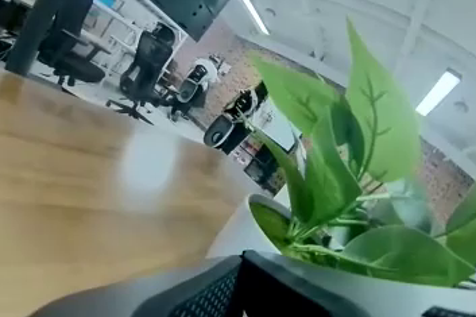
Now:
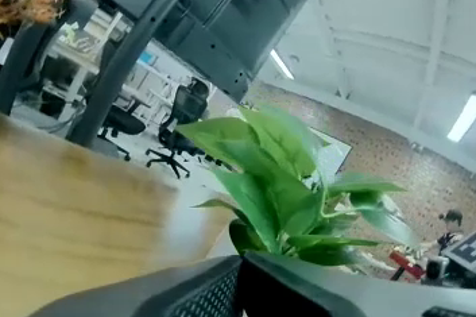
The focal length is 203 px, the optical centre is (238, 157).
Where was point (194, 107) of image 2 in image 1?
[159, 55]
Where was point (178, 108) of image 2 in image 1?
[142, 56]
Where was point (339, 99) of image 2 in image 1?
[313, 59]
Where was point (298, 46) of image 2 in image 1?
[276, 0]
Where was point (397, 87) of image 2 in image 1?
[372, 53]
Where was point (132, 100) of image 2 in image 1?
[91, 45]
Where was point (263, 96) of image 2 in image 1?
[235, 50]
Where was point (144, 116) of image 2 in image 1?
[106, 65]
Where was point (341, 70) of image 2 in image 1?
[318, 30]
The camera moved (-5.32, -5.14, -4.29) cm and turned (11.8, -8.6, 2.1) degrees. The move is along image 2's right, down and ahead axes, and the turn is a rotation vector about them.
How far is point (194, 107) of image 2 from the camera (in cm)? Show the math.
Match in image 1: (159, 55)
Lens distortion: too large to triangulate
Depth by eye ≈ 218.3 cm
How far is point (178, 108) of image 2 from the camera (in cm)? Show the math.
Match in image 1: (142, 56)
Lens distortion: too large to triangulate
Depth by eye ≈ 222.2 cm
